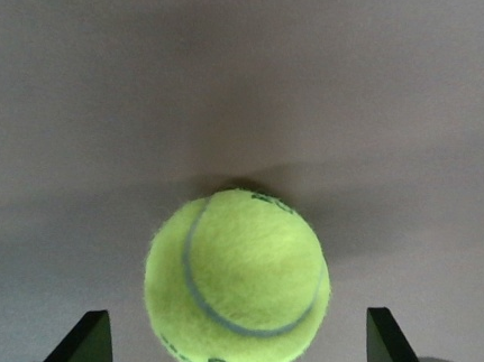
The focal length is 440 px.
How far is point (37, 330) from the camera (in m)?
0.208
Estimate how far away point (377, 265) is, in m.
0.193
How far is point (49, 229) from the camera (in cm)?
17.9
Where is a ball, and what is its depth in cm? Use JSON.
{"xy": [238, 284], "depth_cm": 12.6}
